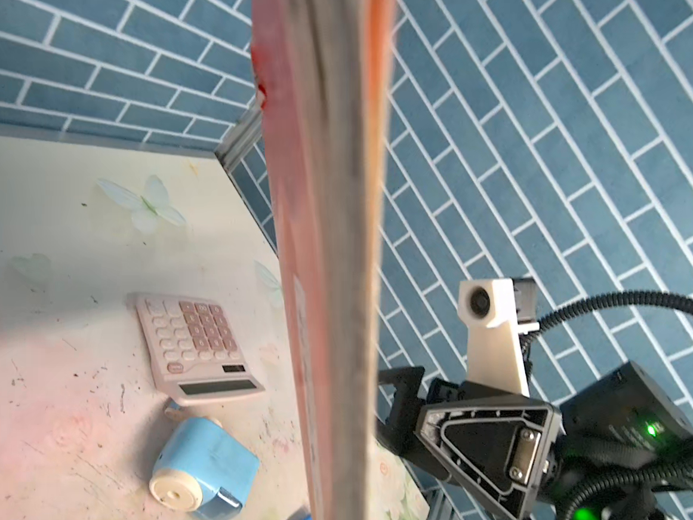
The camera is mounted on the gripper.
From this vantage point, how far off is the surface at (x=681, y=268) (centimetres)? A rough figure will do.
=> Roughly 56 centimetres
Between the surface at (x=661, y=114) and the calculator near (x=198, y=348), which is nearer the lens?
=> The calculator near (x=198, y=348)
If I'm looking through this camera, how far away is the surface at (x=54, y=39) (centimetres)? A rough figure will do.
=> Roughly 44 centimetres
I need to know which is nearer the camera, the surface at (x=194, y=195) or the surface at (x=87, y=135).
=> The surface at (x=87, y=135)
